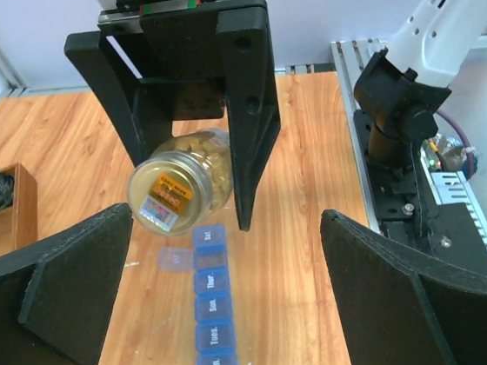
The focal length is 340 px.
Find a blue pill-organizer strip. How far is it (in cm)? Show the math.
Pixel: (215, 334)
Opposite edges: (195, 301), (232, 299)
Size in the image = sqrt((232 - 195)^2 + (301 - 299)^2) = 37 px
Real size ≈ 3.9 cm
Distance from the camera = focal length * real size / size in the image = 340 * 3.9 / 37 = 35.8 cm
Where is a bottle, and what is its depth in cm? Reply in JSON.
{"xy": [183, 184], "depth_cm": 15.7}
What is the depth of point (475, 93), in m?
0.523
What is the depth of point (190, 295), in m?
0.387
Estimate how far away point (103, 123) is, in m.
0.621
